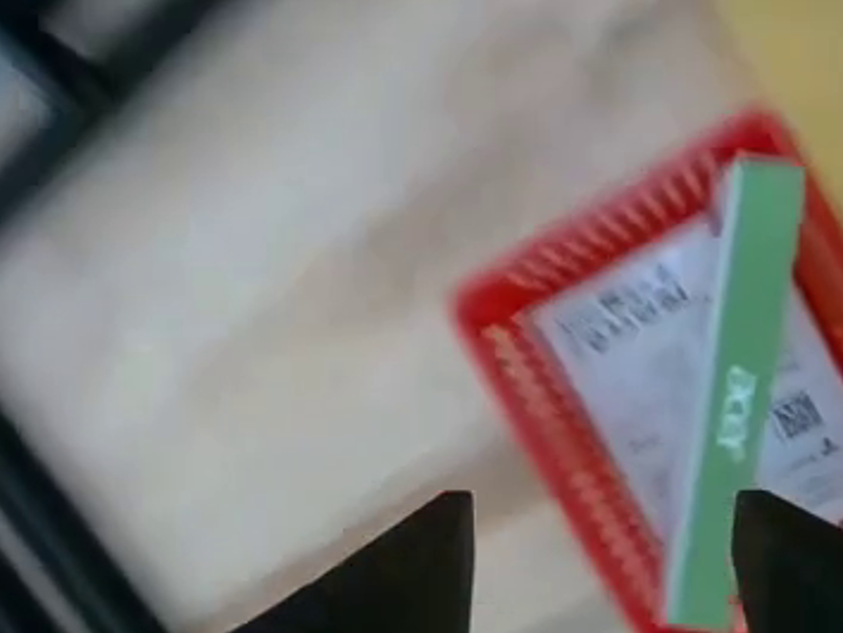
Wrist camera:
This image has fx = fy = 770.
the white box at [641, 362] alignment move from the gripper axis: 26 mm to the right, then 30 mm down.
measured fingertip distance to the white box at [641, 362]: 175 mm.
